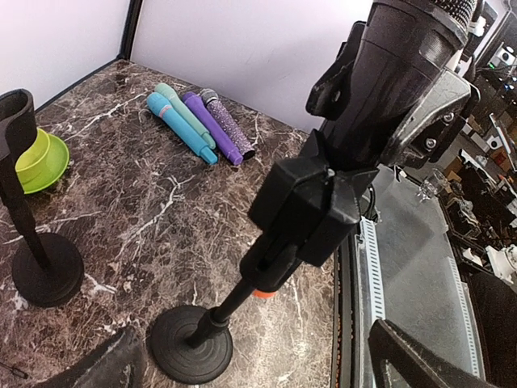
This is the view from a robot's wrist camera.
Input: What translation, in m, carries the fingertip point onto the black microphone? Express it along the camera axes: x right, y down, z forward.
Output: (0.082, -0.137, 0.020)
